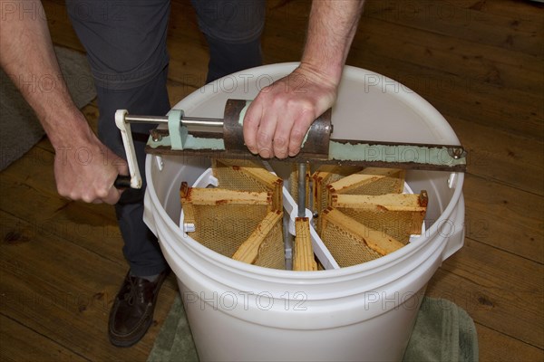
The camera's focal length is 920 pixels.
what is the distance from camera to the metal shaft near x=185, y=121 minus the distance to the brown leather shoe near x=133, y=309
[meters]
Approx. -0.60 m.
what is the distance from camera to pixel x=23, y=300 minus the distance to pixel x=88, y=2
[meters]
Approx. 0.53 m.
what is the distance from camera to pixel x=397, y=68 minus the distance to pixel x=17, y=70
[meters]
Approx. 1.22 m.
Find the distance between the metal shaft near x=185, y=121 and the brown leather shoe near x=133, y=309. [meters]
Approx. 0.73 m.
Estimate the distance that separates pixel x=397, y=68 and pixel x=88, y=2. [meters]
Approx. 1.35 m.
